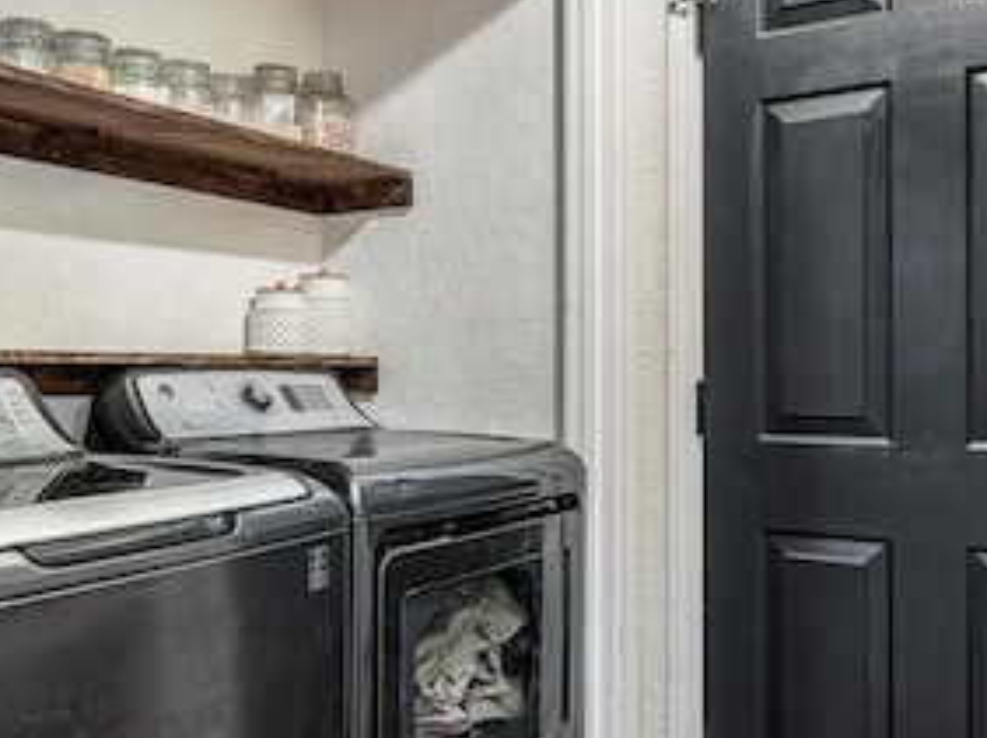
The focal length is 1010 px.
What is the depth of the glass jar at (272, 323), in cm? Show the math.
Edges: (278, 281), (278, 356)
Actual span ≈ 16.6 cm
Apparent span = 356 − 281 = 75 px
Distance = focal length × actual span / apparent span = 1010 × 16.6 / 75 = 223.5 cm
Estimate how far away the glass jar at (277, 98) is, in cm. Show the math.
Edges: (275, 63), (275, 133)
Actual span ≈ 14.9 cm
Apparent span = 133 − 63 = 70 px
Distance = focal length × actual span / apparent span = 1010 × 14.9 / 70 = 215.0 cm
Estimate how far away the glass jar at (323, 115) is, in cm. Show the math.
Edges: (326, 69), (327, 147)
Actual span ≈ 17.4 cm
Apparent span = √((327 − 326)² + (147 − 69)²) = 78 px
Distance = focal length × actual span / apparent span = 1010 × 17.4 / 78 = 225.3 cm
